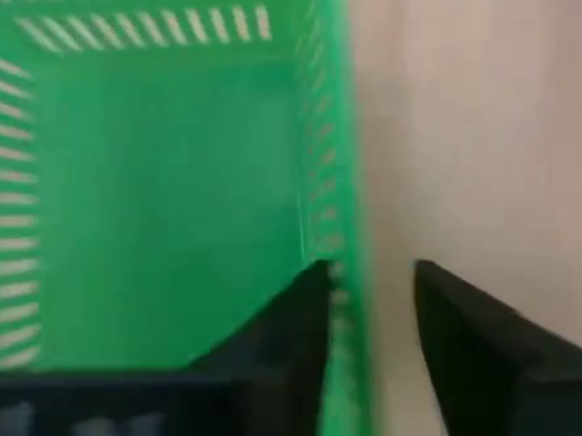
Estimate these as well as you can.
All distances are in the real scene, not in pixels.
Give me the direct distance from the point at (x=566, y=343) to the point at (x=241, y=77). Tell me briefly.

They're about 129mm apart.

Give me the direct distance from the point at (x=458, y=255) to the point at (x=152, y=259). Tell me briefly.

They're about 106mm apart.

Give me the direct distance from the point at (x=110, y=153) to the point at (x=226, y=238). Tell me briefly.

They're about 54mm apart.

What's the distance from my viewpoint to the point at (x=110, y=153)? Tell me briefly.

162mm, roughly.

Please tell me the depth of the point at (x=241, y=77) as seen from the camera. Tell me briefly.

153mm, roughly.

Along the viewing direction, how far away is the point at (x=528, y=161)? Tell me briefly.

Its depth is about 132mm.

